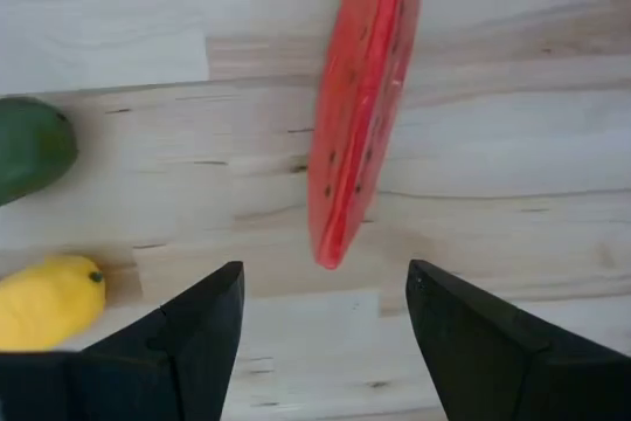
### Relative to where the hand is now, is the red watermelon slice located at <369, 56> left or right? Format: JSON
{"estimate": "right"}

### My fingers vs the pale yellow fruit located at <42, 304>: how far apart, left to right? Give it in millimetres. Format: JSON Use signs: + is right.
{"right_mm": -137}

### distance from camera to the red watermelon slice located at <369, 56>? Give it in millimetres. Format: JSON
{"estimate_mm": 143}

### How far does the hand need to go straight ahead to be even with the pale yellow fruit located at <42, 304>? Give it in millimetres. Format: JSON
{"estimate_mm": 64}

